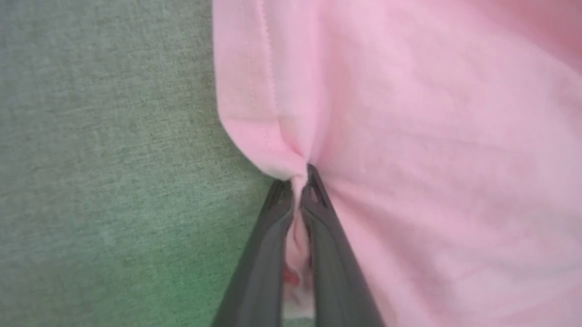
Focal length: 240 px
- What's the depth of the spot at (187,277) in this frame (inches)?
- 3.3 inches
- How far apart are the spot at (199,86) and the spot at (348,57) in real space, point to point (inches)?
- 2.3 inches
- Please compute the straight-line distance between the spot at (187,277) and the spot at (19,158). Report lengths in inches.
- 2.7 inches
